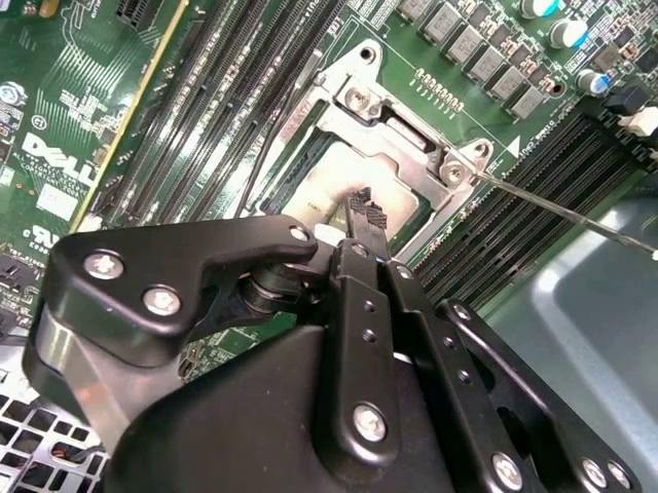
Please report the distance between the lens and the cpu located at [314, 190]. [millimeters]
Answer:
It's about 154 mm away.
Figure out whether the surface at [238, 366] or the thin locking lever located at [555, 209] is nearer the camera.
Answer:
Pretty sure it's the surface at [238, 366].
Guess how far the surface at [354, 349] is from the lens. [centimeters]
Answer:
It's roughly 7.9 cm from the lens.
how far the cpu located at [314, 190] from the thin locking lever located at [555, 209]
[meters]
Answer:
0.081 m or so.
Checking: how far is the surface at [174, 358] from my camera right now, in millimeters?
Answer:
Around 73 mm.
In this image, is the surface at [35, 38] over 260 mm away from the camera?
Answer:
No.
